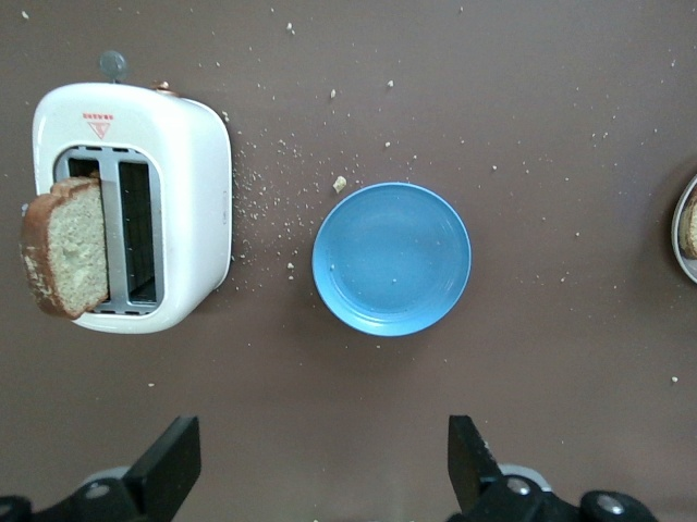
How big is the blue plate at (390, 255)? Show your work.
Physical size: about 19.8 cm
Edge pixels: (313, 259), (471, 259)
Size in the image = 471 - 313 = 158 px
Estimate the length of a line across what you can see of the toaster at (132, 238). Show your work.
Physical size: about 21.5 cm
Edge pixels: (132, 86), (132, 332)
Size in the image = 332 - 86 = 246 px
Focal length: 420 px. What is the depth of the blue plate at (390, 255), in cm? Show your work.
Depth = focal length * physical size / size in the image = 420 * 19.8 / 158 = 52.6 cm
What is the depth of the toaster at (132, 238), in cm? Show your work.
Depth = focal length * physical size / size in the image = 420 * 21.5 / 246 = 36.7 cm
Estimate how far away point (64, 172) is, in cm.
35.3
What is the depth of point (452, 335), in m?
0.580
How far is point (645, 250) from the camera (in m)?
0.558
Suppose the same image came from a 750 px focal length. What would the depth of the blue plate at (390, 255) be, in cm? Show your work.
Depth = focal length * physical size / size in the image = 750 * 19.8 / 158 = 94.0 cm
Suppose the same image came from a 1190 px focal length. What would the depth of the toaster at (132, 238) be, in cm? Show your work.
Depth = focal length * physical size / size in the image = 1190 * 21.5 / 246 = 104.0 cm
